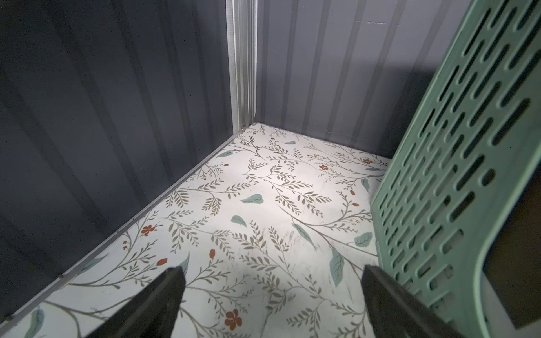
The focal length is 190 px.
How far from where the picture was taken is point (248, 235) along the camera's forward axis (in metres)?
0.230

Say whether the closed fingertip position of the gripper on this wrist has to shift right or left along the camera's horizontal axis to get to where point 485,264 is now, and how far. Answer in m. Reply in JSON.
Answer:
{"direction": "right", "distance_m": 0.117}

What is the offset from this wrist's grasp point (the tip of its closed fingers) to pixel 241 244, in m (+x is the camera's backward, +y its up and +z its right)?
(-0.125, -0.032, -0.033)

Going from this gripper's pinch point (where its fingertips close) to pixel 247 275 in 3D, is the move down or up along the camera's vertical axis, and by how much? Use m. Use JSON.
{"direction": "down", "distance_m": 0.052}

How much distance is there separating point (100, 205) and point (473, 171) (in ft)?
1.227

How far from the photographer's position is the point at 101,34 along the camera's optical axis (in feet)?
0.657

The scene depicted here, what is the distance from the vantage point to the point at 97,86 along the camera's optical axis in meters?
0.210

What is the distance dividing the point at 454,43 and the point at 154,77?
0.336m

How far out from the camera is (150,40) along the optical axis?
0.249 metres

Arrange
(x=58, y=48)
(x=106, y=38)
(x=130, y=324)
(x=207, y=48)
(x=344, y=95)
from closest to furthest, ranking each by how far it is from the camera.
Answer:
(x=130, y=324) < (x=58, y=48) < (x=106, y=38) < (x=207, y=48) < (x=344, y=95)

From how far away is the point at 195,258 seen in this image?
204mm

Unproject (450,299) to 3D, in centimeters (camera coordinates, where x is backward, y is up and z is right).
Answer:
(-11.5, -7.5, 11.1)

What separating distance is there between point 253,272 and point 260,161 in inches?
7.28

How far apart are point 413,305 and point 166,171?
352 mm

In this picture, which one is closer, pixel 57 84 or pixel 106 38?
pixel 57 84

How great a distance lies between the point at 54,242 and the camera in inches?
8.23

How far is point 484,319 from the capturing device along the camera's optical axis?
3.76 inches

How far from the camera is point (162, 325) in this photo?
81 millimetres

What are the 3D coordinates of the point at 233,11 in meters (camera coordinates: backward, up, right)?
(-0.361, 0.280, -0.070)

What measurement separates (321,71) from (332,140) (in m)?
0.144

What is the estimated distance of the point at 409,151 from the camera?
0.656 ft

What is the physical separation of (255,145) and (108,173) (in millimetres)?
232

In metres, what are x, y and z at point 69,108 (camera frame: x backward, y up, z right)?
(-0.193, 0.058, -0.205)

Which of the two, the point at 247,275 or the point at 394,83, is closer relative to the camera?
the point at 247,275

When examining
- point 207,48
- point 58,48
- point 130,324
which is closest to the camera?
point 130,324

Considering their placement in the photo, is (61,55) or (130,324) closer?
(130,324)

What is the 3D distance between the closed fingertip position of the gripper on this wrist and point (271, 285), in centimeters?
11.0
